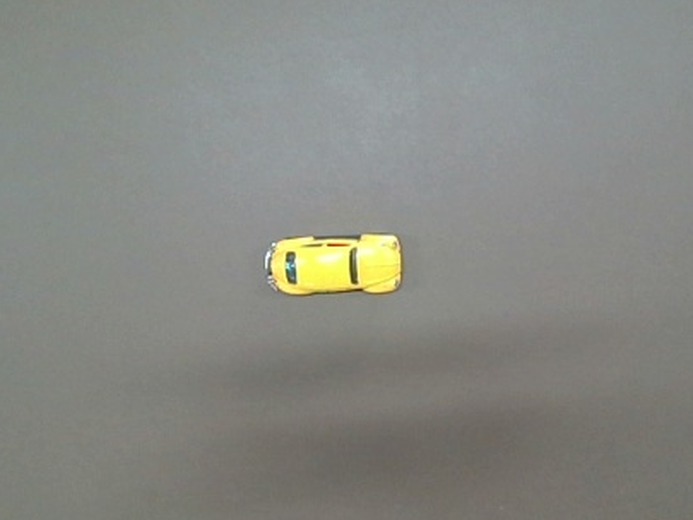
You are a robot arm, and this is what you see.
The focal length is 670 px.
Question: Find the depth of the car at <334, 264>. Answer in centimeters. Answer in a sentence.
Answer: The range from the camera to the car at <334, 264> is 53.0 centimetres.

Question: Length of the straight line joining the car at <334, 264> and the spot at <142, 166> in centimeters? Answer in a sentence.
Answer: The spot at <142, 166> lies at a distance from the car at <334, 264> of about 18.0 centimetres.

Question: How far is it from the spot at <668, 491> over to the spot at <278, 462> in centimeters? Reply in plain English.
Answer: Straight-line distance, the spot at <668, 491> to the spot at <278, 462>: 34.5 centimetres.

